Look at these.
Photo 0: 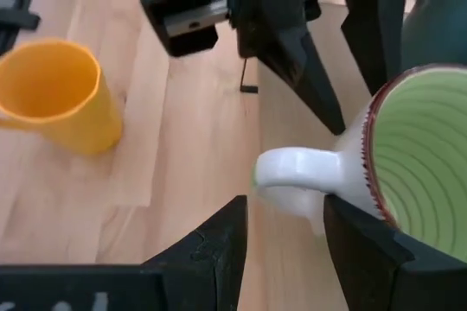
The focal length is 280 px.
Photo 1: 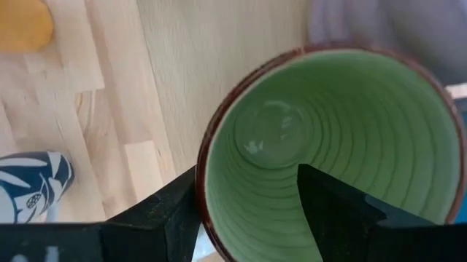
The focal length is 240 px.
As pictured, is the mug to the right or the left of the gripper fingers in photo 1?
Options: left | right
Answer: left
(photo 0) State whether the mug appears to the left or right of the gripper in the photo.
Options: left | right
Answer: left
